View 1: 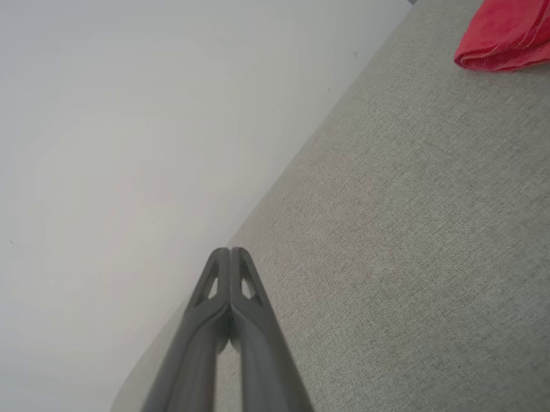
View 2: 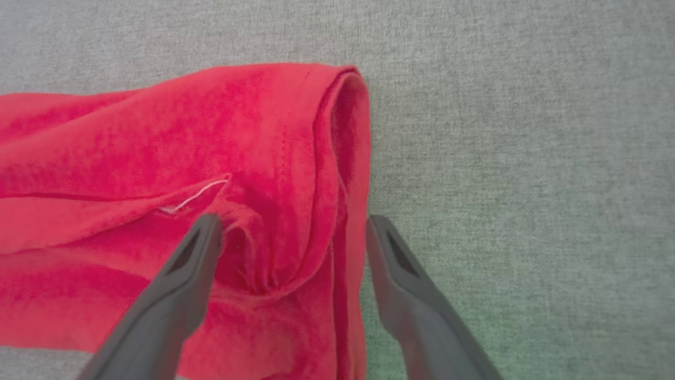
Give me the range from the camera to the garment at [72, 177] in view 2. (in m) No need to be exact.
The estimated depth of the garment at [72, 177] in view 2 from the camera is 0.13 m.
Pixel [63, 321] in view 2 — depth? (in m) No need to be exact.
The camera's distance to pixel [63, 321] in view 2 comes out to 0.13 m.
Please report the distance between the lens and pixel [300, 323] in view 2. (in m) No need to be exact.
Pixel [300, 323] in view 2 appears at a camera distance of 0.12 m.
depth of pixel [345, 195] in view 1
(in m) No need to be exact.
The scene depth at pixel [345, 195] in view 1 is 0.29 m.
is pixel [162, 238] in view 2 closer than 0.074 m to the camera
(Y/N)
N.
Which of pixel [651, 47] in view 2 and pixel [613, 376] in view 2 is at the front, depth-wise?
In the depth comparison of pixel [651, 47] in view 2 and pixel [613, 376] in view 2, the closer one is pixel [613, 376] in view 2.
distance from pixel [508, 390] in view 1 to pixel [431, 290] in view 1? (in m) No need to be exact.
Straight-line distance, pixel [508, 390] in view 1 to pixel [431, 290] in view 1: 0.05 m.
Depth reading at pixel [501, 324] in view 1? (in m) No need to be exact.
The camera is separated from pixel [501, 324] in view 1 by 0.16 m.
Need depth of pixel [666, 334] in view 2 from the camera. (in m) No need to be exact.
The z-distance from the camera to pixel [666, 334] in view 2 is 0.12 m.
